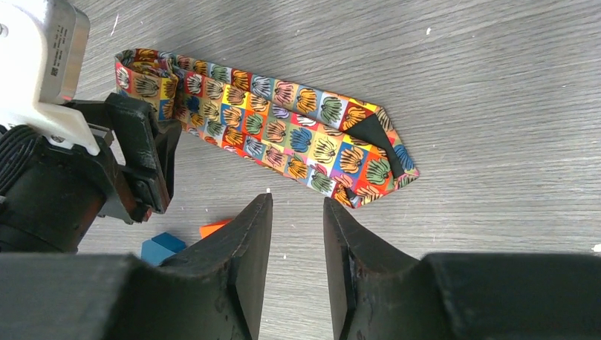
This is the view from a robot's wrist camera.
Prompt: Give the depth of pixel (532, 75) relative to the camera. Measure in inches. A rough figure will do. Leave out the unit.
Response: 7

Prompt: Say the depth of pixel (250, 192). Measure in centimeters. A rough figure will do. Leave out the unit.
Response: 29

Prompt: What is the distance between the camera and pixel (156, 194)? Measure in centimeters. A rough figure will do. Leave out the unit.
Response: 22

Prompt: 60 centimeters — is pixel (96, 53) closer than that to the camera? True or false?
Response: True.

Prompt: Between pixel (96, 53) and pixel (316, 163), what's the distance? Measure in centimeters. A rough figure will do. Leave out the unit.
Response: 29

